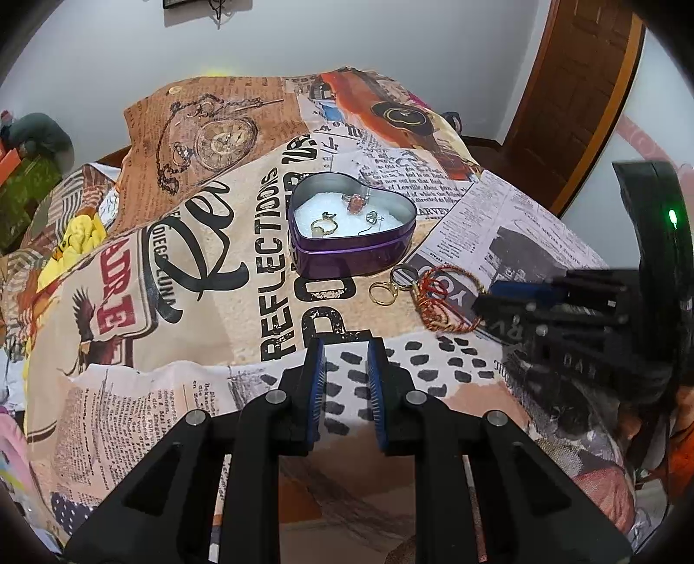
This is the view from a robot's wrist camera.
Please give distance of pixel (x=299, y=452) from the purple heart-shaped tin located at (x=351, y=243).
A) 11.1 in
B) 5.1 in
Answer:
B
I want to know how far pixel (x=450, y=109) is from pixel (x=230, y=90).
A) 104.1 in
B) 169.9 in
C) 63.8 in
D) 277.2 in
Answer:
C
Distance between pixel (x=230, y=169) and pixel (x=168, y=155) please
A) 1.2 in
B) 0.5 in
C) 5.7 in
D) 2.6 in
Answer:
C
Which has the larger distance to the camera, pixel (x=480, y=209) or the purple heart-shaped tin located at (x=351, y=243)?
A) the purple heart-shaped tin located at (x=351, y=243)
B) pixel (x=480, y=209)
Answer:
B
